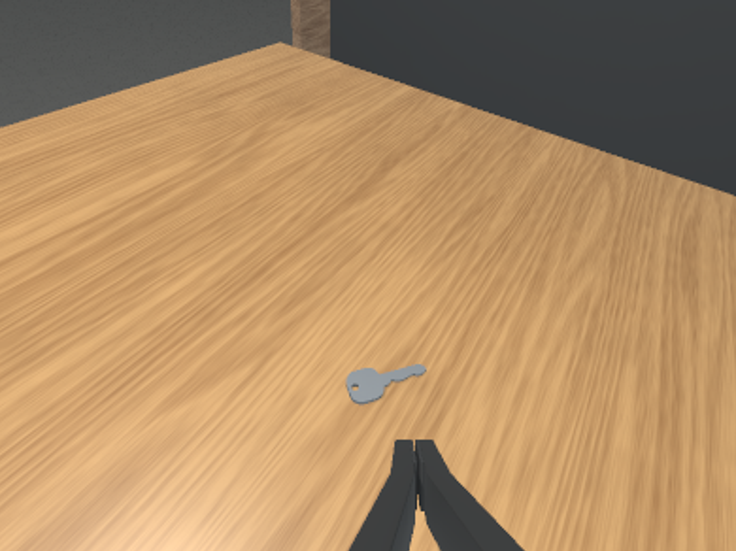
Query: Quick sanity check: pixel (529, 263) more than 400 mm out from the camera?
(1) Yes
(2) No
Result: (2)
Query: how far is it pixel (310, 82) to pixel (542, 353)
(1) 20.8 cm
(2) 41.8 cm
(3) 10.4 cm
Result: (2)
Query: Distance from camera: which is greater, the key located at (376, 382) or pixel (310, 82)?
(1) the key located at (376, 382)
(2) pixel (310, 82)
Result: (2)
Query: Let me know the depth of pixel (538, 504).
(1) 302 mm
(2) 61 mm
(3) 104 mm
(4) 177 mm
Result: (4)
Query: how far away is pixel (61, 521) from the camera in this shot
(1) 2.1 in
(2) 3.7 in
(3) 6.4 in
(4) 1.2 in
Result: (3)
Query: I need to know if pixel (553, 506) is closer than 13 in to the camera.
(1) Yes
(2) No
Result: (1)
